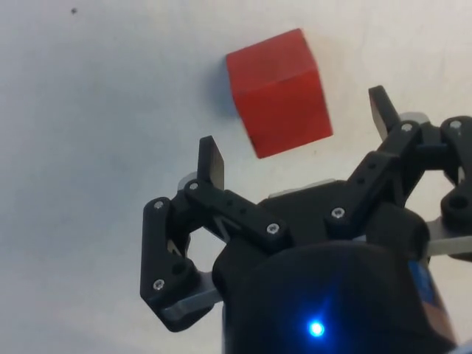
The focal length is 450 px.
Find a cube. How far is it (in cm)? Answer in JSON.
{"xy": [279, 91], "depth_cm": 24.6}
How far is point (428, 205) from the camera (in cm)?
39.8
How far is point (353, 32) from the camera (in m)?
0.28
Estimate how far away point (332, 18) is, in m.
0.28
